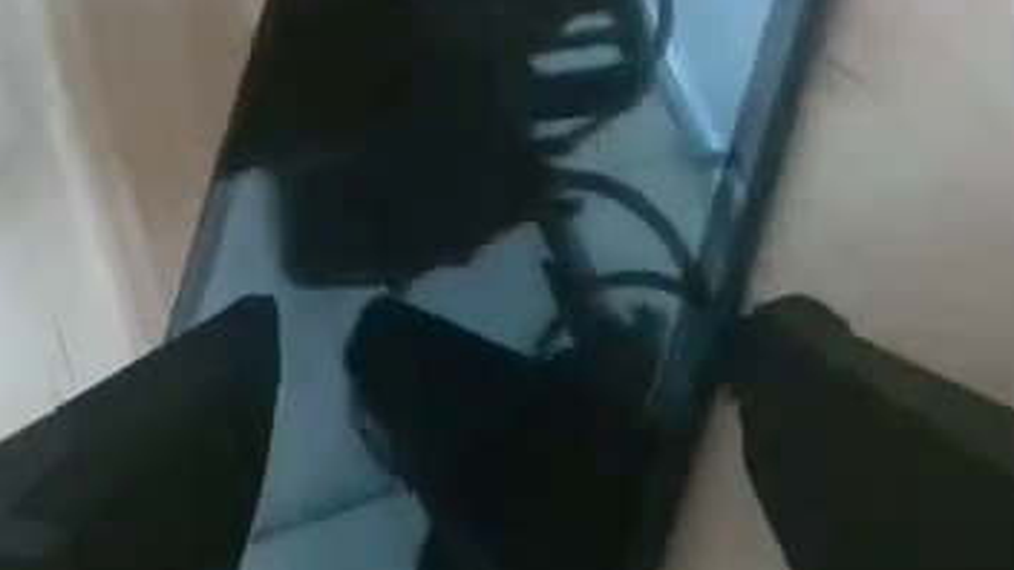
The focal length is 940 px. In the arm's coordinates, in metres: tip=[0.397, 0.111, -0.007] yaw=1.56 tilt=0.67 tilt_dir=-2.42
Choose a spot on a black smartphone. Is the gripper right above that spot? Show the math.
Black smartphone: at (543, 165)
Where the gripper would land: (507, 326)
Error right in the picture ≈ 0.006 m
Error up in the picture ≈ 0.018 m
Picture right, in the arm's axes = (cos(yaw), sin(yaw)) = (cos(1.56), sin(1.56)) = (0.011, 1.000)
Picture up, in the arm's axes = (-sin(yaw), cos(yaw)) = (-1.000, 0.011)
Move = error right · picture right + error up · picture up = 0.006 · (0.011, 1.000) + 0.018 · (-1.000, 0.011) = (-0.018, 0.006) m
Target = tip + move = (0.397, 0.111) + (-0.018, 0.006) = (0.379, 0.117) m
Length of the move = √((-0.018)² + 0.006²) = 0.019 m
Lined up (within 0.02 m)? 0.019 < 0.02, so yes
